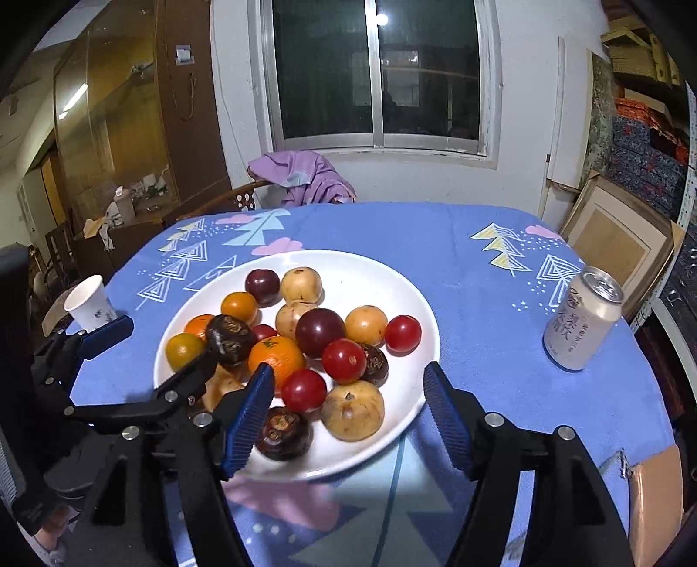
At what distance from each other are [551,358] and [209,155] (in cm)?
147.5

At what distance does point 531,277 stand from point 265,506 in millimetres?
396

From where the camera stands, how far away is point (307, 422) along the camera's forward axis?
16.8cm

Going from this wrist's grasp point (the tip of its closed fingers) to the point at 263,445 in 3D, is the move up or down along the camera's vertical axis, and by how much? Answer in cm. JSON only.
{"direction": "down", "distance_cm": 5.9}

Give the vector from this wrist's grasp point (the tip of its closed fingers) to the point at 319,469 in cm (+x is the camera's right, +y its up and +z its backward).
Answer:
(-1.8, -6.2, -0.2)

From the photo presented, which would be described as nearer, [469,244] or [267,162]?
[469,244]

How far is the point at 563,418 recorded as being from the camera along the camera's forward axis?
6.39 inches

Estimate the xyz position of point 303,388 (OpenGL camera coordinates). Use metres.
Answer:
(-0.030, -0.059, -0.166)

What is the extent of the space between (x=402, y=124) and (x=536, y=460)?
4.628 ft

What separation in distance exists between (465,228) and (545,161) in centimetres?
108.9

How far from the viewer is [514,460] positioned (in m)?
0.06

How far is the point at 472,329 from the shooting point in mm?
256

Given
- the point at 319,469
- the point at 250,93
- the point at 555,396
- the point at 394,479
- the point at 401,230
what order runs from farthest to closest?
the point at 250,93 → the point at 401,230 → the point at 555,396 → the point at 394,479 → the point at 319,469

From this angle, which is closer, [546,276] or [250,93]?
[546,276]

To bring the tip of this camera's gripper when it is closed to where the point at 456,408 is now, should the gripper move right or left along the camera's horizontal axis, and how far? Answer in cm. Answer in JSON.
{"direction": "right", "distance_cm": 3.6}

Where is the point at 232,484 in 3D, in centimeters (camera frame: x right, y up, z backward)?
(-8.7, -13.9, -14.9)

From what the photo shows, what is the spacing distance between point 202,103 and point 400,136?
1001mm

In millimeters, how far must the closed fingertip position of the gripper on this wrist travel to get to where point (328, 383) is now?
91

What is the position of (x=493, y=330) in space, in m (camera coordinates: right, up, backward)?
(0.150, -0.034, -0.251)

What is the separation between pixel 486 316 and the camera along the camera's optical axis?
0.875ft

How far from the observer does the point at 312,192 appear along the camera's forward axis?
3.117ft

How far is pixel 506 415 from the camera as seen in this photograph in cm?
17.9

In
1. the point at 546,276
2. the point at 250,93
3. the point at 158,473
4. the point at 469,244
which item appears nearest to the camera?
the point at 158,473

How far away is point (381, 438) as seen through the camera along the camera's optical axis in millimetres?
147

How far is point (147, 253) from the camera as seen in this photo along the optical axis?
17.67 inches

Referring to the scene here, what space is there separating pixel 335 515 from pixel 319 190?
95.9 centimetres
